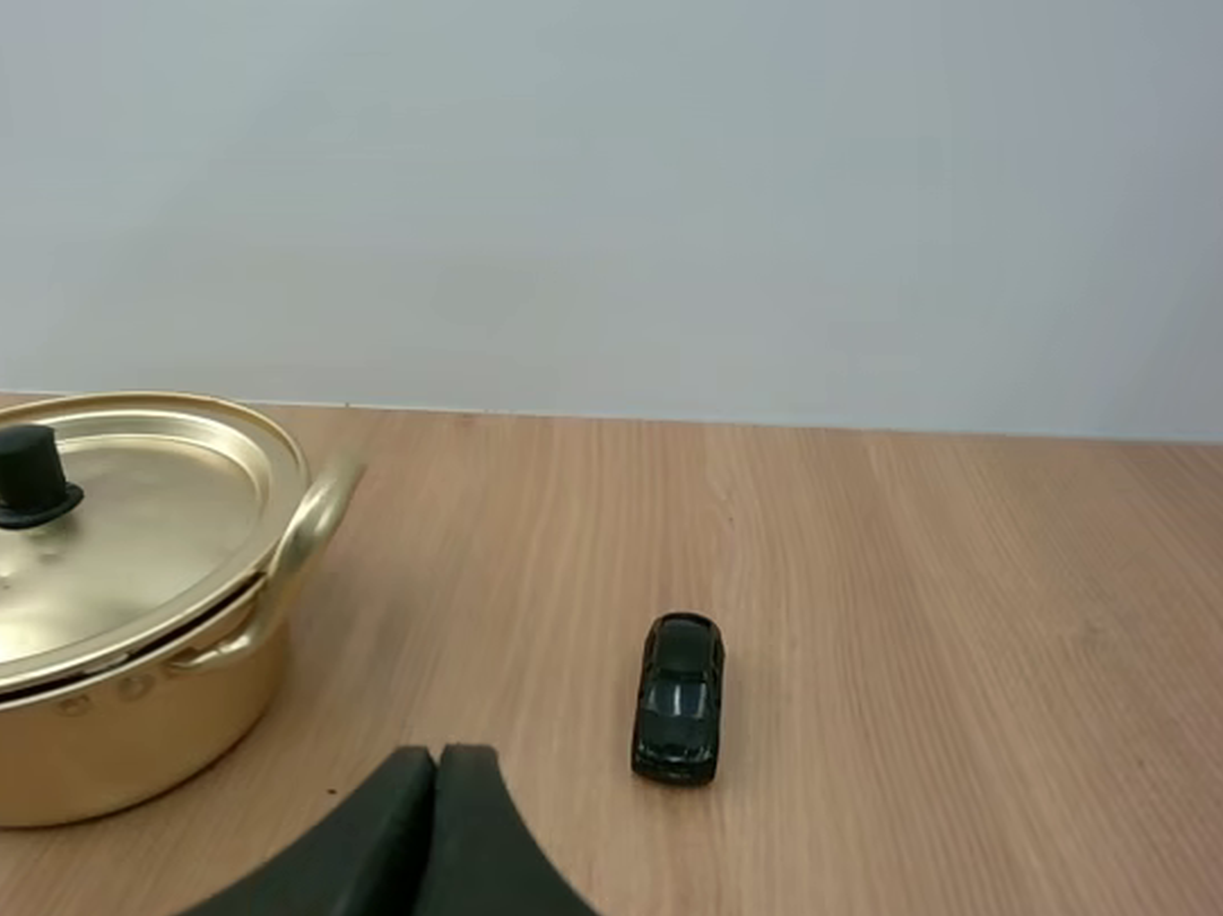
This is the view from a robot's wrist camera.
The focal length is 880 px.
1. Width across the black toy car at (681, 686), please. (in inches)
Roughly 1.0in.
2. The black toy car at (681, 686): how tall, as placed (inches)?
Its top is 0.8in up.
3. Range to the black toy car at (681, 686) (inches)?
Estimated at 11.3in.
